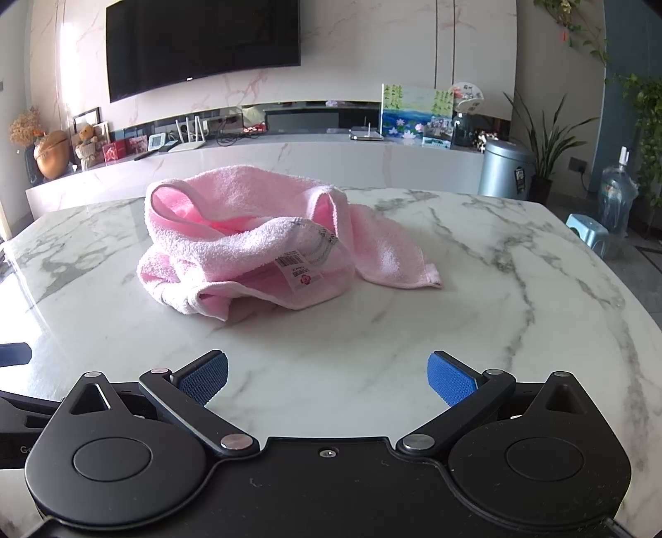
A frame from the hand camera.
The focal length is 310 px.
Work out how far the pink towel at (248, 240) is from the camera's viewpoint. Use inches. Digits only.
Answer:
9.0
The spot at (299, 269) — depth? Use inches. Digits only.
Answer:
10.3
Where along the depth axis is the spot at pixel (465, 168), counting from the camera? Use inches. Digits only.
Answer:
53.6
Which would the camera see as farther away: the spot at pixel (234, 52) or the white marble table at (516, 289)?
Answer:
spot at pixel (234, 52)
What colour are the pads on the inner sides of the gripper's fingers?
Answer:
They are blue.
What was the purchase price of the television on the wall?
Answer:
The photo cannot tell.
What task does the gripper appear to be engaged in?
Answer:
The gripper appears to be about to pick up or fold a crumpled cloth.
